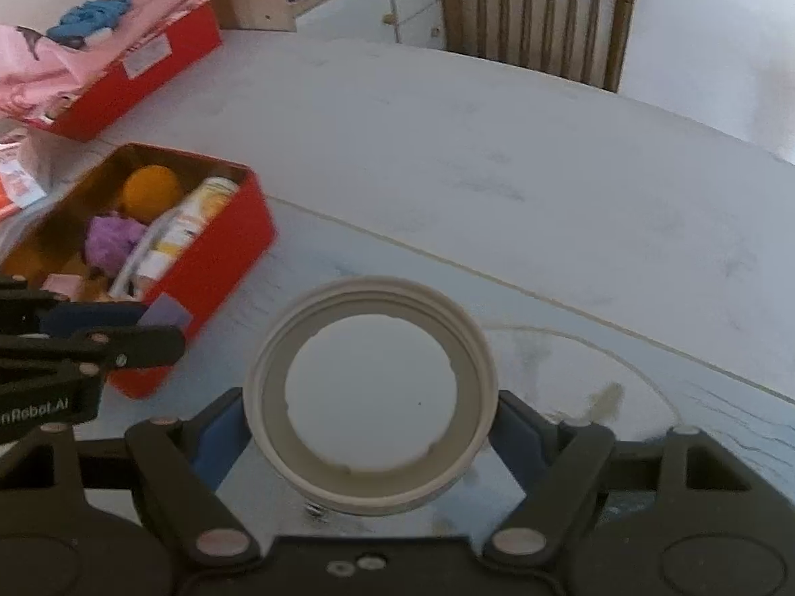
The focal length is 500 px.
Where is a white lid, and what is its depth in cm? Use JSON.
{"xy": [370, 385], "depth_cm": 13.0}
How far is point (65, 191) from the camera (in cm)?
51.1
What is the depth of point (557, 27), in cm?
96.5
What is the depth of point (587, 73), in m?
0.985
